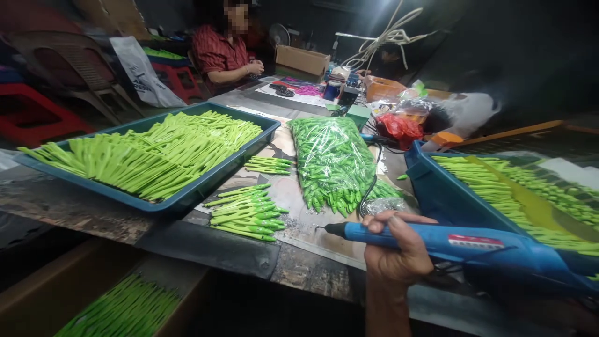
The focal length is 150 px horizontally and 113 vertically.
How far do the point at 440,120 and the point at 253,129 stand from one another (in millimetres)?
854

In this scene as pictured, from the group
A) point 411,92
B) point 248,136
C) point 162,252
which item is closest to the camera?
point 162,252

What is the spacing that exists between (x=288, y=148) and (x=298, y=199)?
0.236m

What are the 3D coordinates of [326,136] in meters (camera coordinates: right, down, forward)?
(0.092, -0.126, 0.435)

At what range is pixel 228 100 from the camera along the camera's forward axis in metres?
0.722

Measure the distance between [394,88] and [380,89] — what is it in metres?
0.110

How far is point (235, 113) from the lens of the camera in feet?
1.678

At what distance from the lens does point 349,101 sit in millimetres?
905

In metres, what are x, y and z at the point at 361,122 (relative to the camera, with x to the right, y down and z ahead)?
(0.271, -0.254, 0.608)

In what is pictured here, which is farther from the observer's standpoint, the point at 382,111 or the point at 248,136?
the point at 382,111

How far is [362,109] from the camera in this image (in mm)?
628

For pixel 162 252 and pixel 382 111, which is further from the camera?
pixel 382 111

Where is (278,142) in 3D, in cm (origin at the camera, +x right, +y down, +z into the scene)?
(-5.9, -11.9, 50.7)

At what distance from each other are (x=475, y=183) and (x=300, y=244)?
351 mm

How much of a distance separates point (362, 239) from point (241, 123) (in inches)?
19.58

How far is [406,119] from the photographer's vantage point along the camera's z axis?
0.687 meters

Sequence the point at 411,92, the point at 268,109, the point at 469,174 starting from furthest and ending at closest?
the point at 411,92, the point at 268,109, the point at 469,174

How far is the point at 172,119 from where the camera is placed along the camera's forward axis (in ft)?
1.281

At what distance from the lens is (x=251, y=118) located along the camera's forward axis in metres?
0.504

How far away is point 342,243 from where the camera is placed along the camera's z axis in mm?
288

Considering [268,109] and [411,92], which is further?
[411,92]

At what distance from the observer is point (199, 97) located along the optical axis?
2002 millimetres

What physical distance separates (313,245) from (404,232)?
0.178 metres
